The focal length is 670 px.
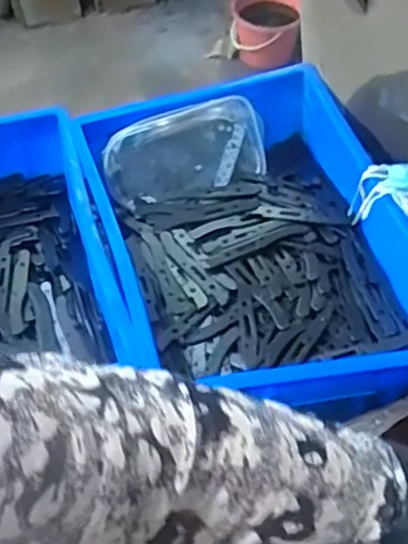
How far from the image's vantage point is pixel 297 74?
0.83 meters

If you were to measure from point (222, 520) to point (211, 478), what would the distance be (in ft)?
0.08

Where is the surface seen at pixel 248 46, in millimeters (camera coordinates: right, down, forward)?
(137, -702, 2094)

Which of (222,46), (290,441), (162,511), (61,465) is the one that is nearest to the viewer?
(61,465)

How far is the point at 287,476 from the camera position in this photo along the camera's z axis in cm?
28.8

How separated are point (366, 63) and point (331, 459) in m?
0.53

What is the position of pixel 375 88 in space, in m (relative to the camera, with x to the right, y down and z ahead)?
(0.179, -0.192, 0.708)

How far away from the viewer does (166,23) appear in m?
2.26

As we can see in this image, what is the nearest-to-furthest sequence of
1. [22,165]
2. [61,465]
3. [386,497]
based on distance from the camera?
[61,465], [386,497], [22,165]

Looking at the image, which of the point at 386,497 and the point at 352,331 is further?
the point at 352,331

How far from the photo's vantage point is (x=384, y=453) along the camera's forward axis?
346 millimetres

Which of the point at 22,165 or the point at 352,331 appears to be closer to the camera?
the point at 352,331

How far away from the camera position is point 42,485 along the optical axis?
21.1cm

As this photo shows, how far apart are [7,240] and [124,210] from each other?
145 millimetres

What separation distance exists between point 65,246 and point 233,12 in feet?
5.15

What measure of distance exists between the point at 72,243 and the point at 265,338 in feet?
0.88

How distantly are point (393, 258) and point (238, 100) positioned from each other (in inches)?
10.74

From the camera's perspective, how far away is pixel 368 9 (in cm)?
66.8

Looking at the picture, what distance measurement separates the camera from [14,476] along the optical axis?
204 millimetres

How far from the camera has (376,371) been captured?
1.939 feet

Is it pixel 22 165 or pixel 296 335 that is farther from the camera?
pixel 22 165

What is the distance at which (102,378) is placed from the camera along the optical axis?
0.846 feet

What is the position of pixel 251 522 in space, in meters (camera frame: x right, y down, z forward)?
(0.020, 0.107, 0.285)
